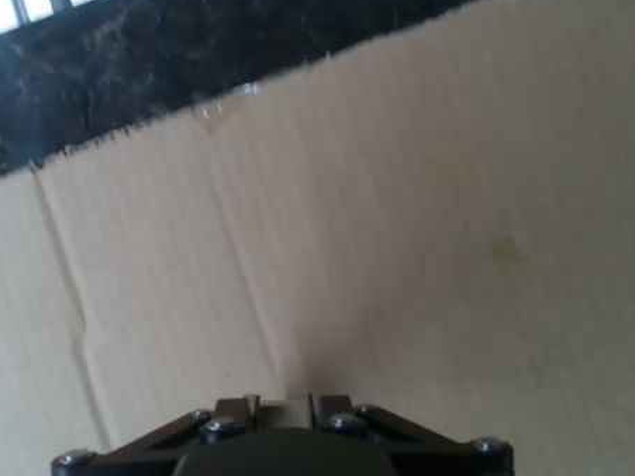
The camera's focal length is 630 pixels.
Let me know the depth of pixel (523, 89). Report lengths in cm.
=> 27.0cm.
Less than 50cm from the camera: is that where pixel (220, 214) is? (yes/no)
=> Yes.
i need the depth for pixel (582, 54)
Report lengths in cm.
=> 26.8cm.
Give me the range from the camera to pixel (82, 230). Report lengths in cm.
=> 29.1cm.
